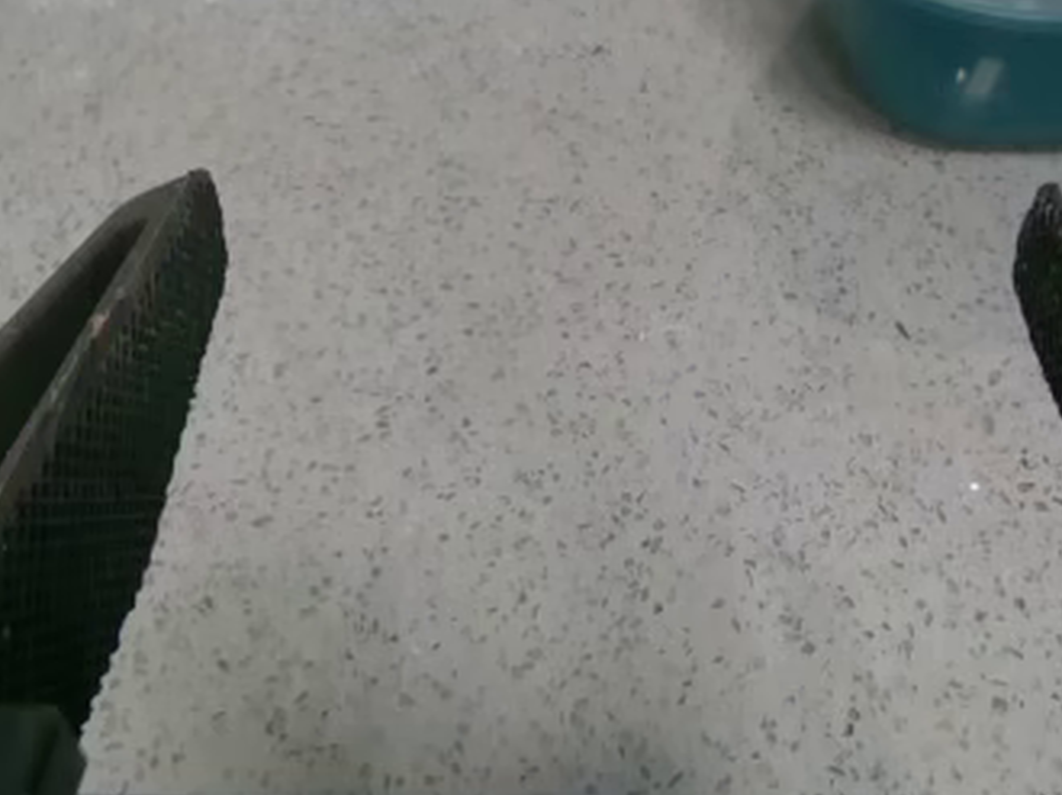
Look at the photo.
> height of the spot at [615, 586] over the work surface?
0.0 cm
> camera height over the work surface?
26.3 cm
